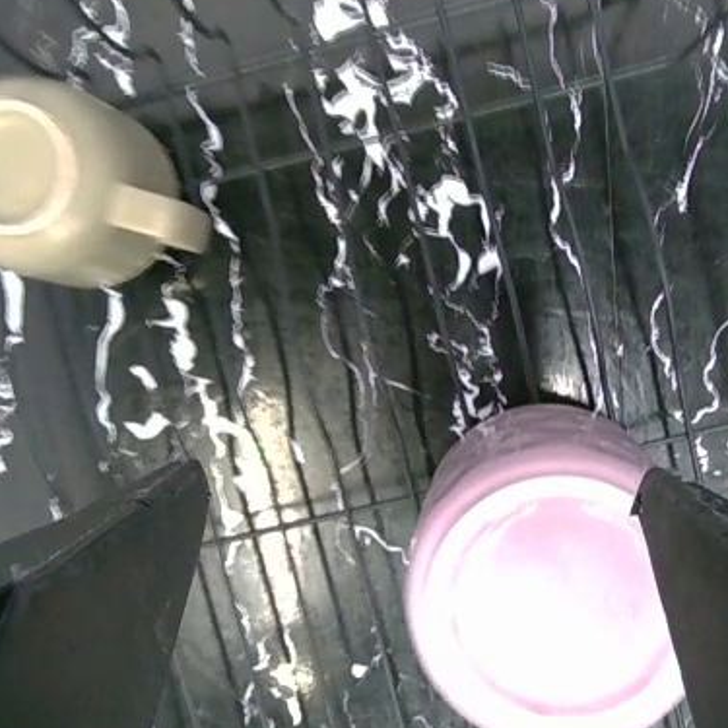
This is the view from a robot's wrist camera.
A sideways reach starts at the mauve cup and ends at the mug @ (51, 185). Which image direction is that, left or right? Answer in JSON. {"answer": "left"}
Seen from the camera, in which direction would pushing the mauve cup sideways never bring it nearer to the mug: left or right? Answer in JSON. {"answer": "right"}
